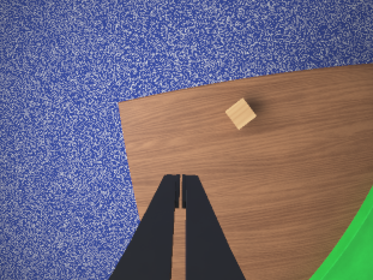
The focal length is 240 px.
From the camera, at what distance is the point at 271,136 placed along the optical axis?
0.25 meters

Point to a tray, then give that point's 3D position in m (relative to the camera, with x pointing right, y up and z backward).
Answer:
[367,272], at (0.264, -0.190, -0.235)

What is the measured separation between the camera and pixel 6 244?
1.40 metres

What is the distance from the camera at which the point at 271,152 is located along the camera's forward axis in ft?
0.83

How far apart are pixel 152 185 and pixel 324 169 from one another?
0.675 feet

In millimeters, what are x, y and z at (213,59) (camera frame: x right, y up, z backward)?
(118, 338, -956)

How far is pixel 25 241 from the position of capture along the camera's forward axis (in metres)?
1.33

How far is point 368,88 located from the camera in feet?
0.72

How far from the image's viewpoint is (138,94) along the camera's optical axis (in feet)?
3.40

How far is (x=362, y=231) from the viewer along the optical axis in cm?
23.3

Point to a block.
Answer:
(240,113)

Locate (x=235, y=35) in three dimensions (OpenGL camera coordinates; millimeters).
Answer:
(212, 442, -926)

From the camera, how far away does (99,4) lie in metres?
1.03
